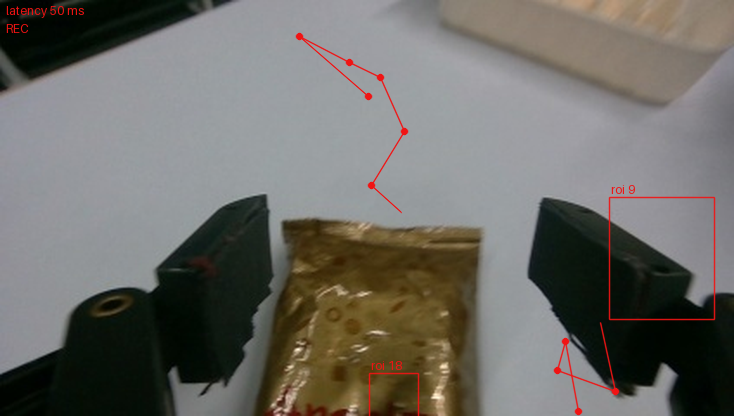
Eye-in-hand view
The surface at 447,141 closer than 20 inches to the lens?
Yes
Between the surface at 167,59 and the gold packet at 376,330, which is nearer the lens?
Closer: the gold packet at 376,330
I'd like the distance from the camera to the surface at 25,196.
Looks like 8.3 inches.
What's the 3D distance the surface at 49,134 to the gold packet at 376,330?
About 9.9 inches.
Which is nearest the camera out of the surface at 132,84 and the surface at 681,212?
Going with the surface at 681,212.
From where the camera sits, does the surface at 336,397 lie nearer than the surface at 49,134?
Yes
